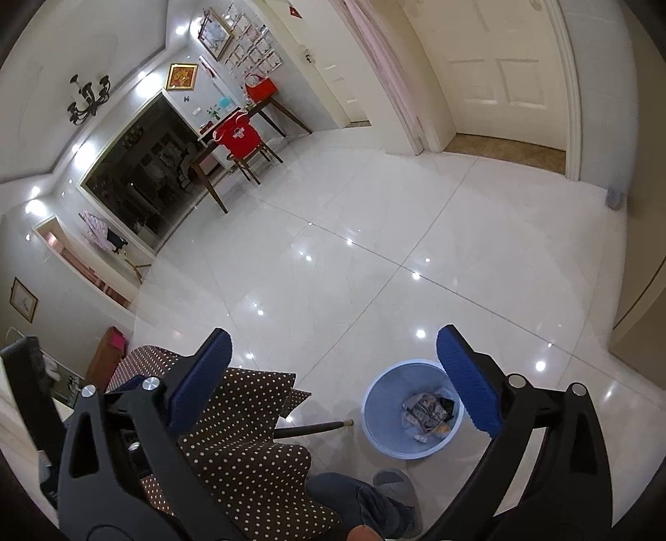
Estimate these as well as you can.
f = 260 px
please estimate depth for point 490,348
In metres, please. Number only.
0.685
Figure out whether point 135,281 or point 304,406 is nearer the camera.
point 304,406
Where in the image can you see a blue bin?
411,412
